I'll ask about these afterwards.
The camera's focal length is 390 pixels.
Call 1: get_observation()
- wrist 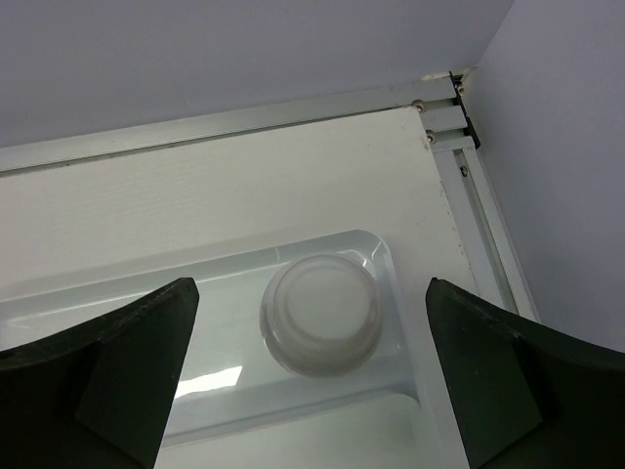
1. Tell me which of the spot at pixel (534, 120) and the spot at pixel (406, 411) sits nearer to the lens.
The spot at pixel (406, 411)
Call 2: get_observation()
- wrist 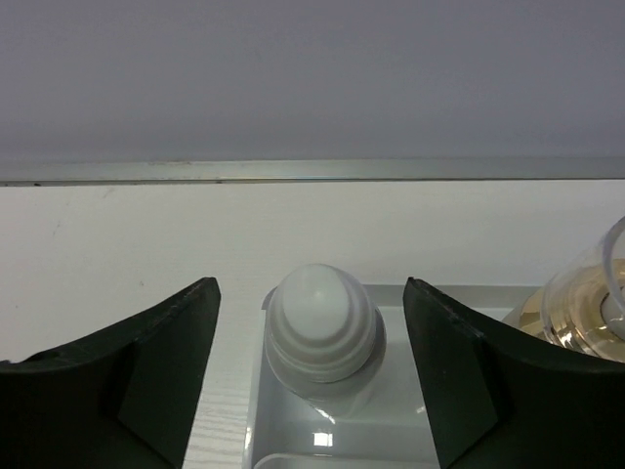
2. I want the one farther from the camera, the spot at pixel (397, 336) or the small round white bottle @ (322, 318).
The spot at pixel (397, 336)
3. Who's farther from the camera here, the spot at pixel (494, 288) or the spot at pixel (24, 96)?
The spot at pixel (24, 96)
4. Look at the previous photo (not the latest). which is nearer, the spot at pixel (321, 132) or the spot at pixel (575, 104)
The spot at pixel (575, 104)
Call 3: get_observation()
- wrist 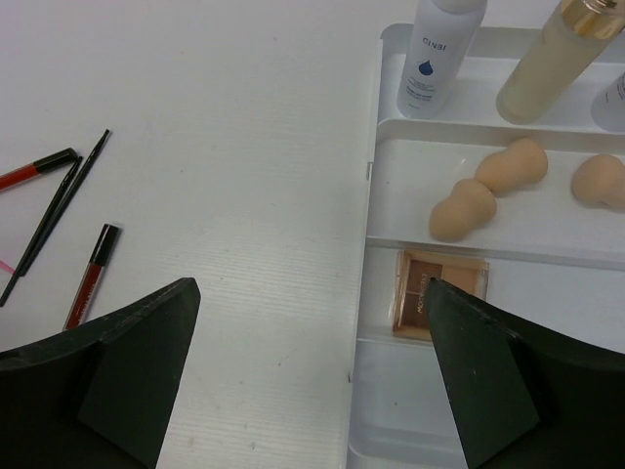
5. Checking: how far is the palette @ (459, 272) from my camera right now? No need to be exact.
30 centimeters
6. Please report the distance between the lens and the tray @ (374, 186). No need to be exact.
34 centimeters
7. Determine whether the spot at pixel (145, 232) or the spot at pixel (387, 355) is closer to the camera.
The spot at pixel (387, 355)
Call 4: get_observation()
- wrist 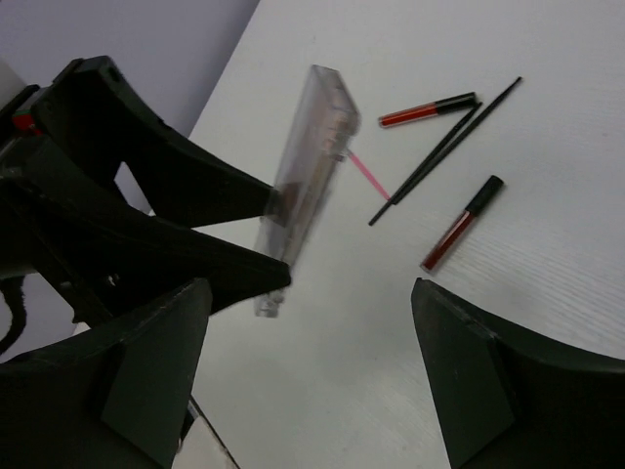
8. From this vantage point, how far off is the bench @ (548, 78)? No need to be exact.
34 centimeters
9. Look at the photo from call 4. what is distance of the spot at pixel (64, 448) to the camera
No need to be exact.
7 centimeters
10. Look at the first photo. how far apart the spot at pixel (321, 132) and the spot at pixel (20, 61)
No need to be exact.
20 centimeters
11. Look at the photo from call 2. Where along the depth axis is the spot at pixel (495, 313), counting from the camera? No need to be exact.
25 centimeters
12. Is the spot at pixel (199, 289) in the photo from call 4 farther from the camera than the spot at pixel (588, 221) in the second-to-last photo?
No
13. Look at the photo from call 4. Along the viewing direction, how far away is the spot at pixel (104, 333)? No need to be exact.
9 centimeters
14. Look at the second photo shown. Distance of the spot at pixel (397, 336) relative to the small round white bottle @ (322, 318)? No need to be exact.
16 centimeters
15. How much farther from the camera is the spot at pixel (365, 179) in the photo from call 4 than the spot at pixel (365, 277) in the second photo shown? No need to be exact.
15 centimeters
